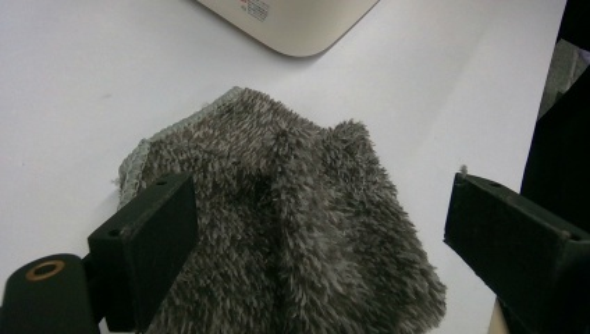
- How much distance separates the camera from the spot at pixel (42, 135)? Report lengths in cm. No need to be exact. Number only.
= 17
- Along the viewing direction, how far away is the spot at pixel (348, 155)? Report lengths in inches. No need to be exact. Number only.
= 6
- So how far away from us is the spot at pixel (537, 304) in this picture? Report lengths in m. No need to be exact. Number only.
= 0.07
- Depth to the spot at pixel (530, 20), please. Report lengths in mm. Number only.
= 301
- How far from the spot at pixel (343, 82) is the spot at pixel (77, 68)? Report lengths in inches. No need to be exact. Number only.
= 7
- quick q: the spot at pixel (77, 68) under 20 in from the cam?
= yes
